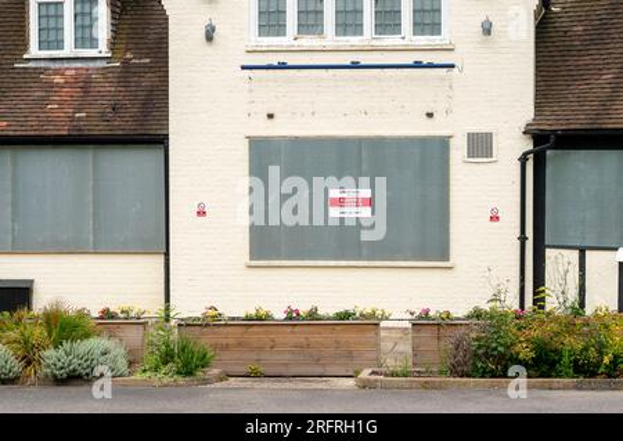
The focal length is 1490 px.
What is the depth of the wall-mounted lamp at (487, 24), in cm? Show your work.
Edge pixels: (486, 16), (486, 36)
Actual size ≈ 31.0 cm
Size in the image = 36 − 16 = 20 px
Distance = focal length × actual size / size in the image = 1490 × 31.0 / 20 = 2309.5 cm
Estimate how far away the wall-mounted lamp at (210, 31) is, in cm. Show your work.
Edge pixels: (210, 18), (209, 42)
Actual size ≈ 36.1 cm
Size in the image = √((210 − 209)² + (42 − 18)²) = 24 px
Distance = focal length × actual size / size in the image = 1490 × 36.1 / 24 = 2241.2 cm
